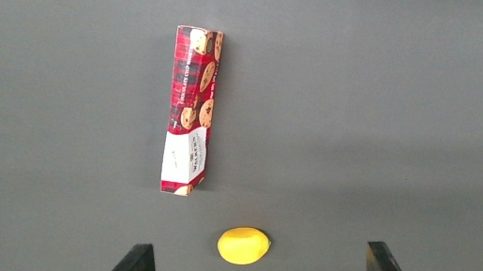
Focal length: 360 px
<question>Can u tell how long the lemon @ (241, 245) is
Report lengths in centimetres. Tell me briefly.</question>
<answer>Roughly 8.1 centimeters at its longest.</answer>
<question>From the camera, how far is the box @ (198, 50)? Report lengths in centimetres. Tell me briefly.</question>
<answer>Close to 46.1 centimeters.</answer>
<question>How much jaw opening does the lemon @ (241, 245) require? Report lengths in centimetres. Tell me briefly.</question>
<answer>Just about 5.6 centimeters.</answer>
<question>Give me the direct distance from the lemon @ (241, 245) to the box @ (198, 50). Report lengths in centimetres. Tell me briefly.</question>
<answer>Just about 30.1 centimeters.</answer>
